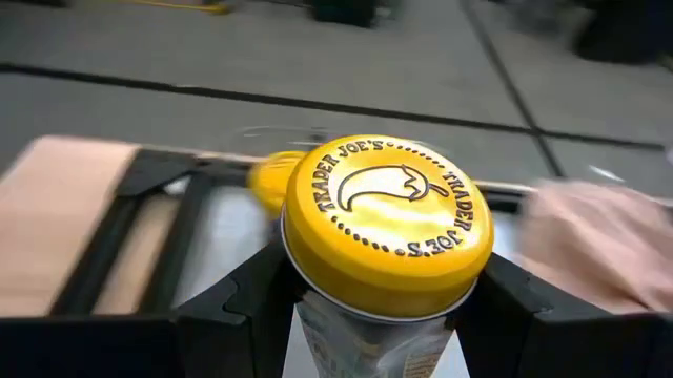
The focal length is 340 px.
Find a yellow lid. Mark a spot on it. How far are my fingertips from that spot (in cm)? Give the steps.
Where the fingertips would meet: pixel (370, 251), depth ≈ 11.0 cm
Yellow lid: pixel (389, 222), depth ≈ 7.5 cm
Ahead = object depth - fingertip depth = 7.5 - 11.0 = -3.5 cm
Right of the fingertips ≈ 0.1 cm
Down from the fingertips ≈ -1.2 cm
Straight-line distance = √(ahead² + right² + down²) = √((-3.5)² + 0.1² + (-1.2)²) = 3.7 cm
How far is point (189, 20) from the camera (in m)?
2.315
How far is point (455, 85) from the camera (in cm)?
224.6
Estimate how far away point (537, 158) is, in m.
1.868
